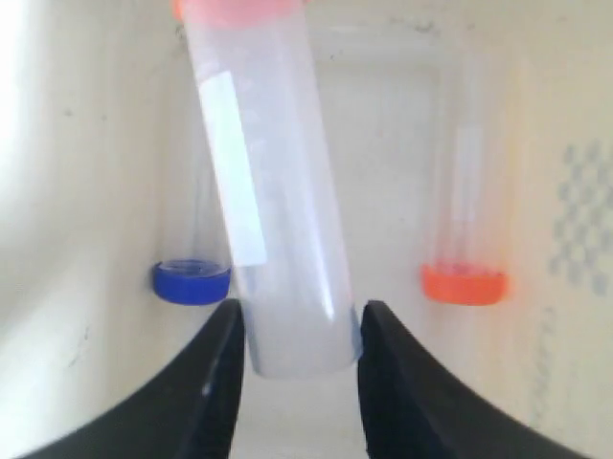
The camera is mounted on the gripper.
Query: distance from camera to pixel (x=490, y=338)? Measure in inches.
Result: about 8.4 inches
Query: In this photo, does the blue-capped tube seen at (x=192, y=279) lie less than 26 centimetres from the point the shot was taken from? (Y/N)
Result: Y
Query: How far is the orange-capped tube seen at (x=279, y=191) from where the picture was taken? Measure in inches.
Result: about 4.2 inches
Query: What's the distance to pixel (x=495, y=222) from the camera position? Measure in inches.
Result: about 8.2 inches
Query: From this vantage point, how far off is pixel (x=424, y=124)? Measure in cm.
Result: about 21.2 centimetres
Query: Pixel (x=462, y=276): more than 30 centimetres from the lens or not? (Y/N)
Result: N
